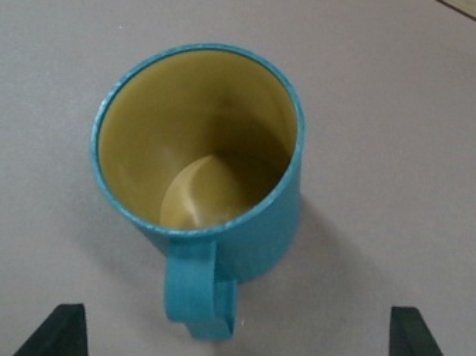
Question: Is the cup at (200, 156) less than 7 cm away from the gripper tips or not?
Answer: No.

